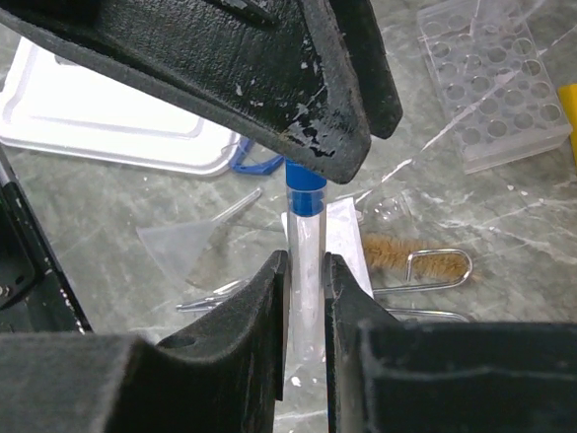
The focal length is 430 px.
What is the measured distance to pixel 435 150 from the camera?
341 mm

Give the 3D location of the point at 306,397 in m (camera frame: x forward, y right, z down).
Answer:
(0.337, 0.014, 0.142)

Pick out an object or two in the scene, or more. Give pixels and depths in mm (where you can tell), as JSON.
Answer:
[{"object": "clear tube", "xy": [305, 255]}, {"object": "clear funnel", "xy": [181, 241]}, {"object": "blue cap", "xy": [305, 193], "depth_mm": 127}, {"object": "clear well plate", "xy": [492, 73]}]

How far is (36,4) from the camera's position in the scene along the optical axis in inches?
3.57

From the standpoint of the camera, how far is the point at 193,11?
92mm

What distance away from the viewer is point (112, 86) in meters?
0.44

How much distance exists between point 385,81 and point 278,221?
0.758 feet

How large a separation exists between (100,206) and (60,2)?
36.7 cm

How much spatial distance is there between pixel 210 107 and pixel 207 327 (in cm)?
4.7

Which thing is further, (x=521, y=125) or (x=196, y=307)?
(x=196, y=307)

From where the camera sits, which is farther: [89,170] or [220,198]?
[89,170]

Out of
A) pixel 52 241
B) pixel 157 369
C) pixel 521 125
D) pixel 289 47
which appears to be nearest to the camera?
pixel 157 369

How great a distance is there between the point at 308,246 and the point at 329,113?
0.06m

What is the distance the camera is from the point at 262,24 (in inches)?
3.52

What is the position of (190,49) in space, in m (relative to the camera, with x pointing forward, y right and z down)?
(0.095, -0.021, -0.036)

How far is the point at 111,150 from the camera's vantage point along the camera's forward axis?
42.3cm

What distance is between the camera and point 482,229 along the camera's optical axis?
319 millimetres

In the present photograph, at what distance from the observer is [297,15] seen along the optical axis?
0.286 ft
